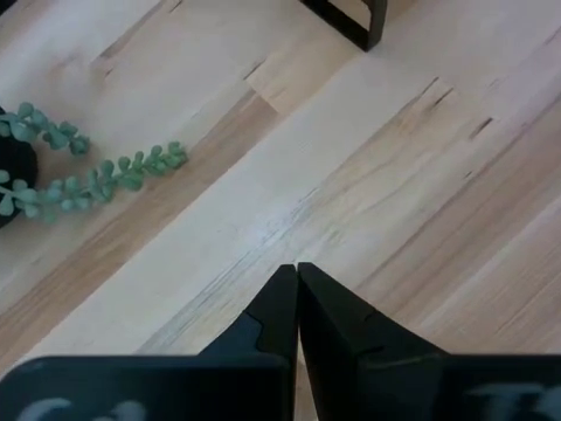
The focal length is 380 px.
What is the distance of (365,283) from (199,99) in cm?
14.9

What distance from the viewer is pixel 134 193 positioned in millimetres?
228

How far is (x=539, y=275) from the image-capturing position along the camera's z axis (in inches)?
7.41

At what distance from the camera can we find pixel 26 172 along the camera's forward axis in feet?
0.719

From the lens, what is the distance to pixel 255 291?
0.672 ft

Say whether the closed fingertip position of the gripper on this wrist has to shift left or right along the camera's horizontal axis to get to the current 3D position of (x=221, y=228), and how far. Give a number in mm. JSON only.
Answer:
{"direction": "left", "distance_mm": 38}

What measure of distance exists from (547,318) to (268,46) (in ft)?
0.697

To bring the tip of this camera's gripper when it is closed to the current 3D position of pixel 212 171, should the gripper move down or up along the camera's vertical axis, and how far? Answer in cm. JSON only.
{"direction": "up", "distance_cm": 4.4}

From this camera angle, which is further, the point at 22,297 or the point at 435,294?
the point at 22,297

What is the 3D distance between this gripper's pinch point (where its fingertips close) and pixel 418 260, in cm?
11.0

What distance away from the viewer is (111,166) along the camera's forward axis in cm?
21.9

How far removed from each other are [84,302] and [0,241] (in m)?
0.076

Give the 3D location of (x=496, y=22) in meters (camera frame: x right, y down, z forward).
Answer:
(0.123, -0.107, 0.223)

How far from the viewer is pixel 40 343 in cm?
21.4

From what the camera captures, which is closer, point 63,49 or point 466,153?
point 466,153

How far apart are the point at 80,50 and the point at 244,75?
126 mm

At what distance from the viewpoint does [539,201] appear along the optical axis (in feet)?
0.645

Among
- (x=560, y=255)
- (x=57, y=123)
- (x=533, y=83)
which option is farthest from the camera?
(x=57, y=123)

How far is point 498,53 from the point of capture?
218mm

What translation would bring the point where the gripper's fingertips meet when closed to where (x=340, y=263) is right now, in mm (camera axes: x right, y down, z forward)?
(28, 8, 92)

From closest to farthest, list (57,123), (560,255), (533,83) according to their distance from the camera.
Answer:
(560,255), (533,83), (57,123)

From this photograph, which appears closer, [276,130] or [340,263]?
[340,263]

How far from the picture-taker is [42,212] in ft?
0.670

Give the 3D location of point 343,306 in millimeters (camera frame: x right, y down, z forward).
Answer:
(12, 19, 76)

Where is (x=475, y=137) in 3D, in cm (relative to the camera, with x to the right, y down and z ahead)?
(10.4, -3.9, 20.9)

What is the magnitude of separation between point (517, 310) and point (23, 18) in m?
0.376

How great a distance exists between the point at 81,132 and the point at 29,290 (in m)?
0.106
